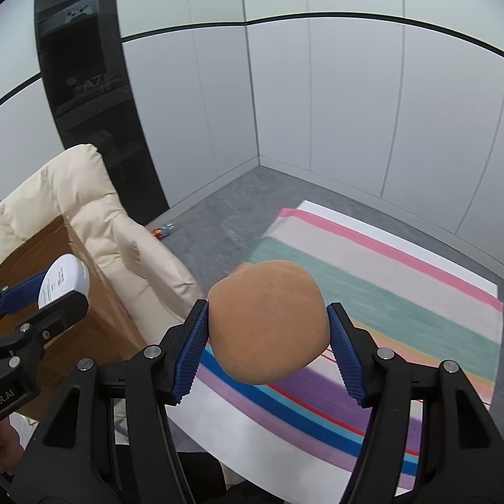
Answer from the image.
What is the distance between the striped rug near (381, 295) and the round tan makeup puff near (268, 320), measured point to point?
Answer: The real-world distance between the striped rug near (381, 295) and the round tan makeup puff near (268, 320) is approximately 35.5 cm.
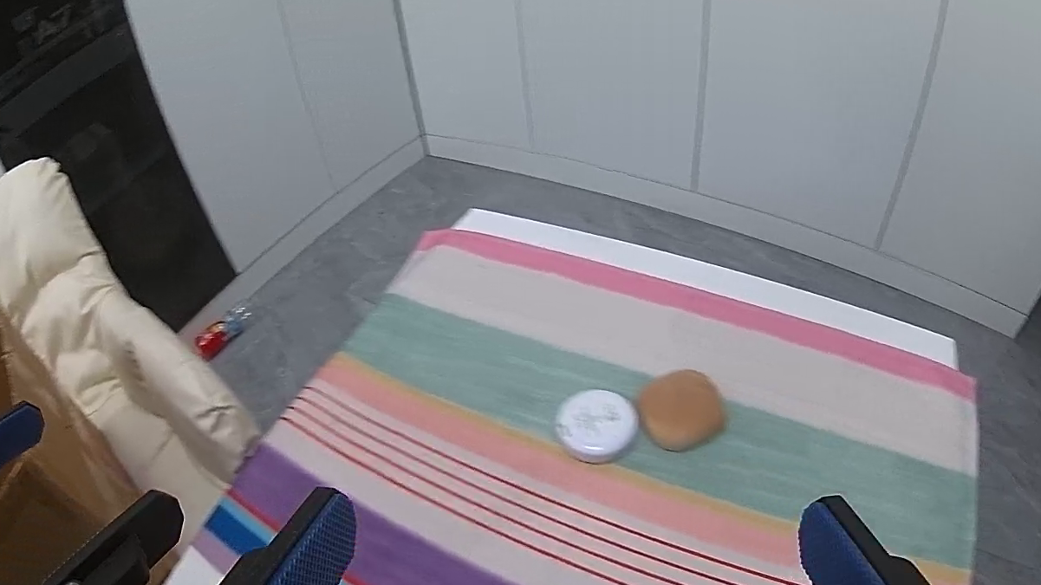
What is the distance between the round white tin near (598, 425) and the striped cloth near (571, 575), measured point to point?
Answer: The real-world distance between the round white tin near (598, 425) and the striped cloth near (571, 575) is approximately 11.0 cm.
